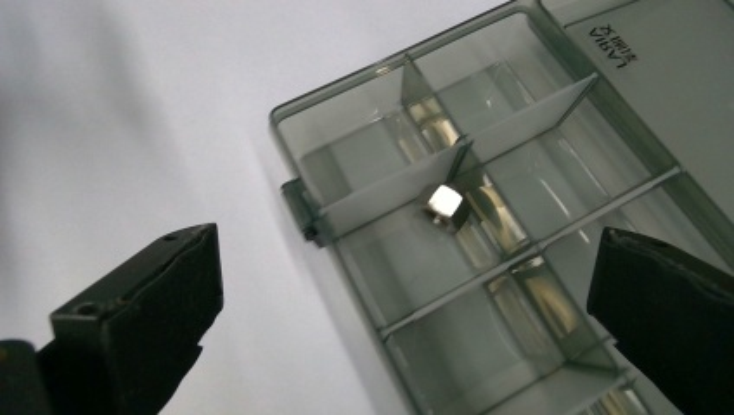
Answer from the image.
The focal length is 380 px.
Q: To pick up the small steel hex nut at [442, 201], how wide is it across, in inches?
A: 0.6
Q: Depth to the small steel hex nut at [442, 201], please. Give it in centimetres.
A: 16.1
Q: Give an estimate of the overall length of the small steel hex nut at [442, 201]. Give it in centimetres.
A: 2.3
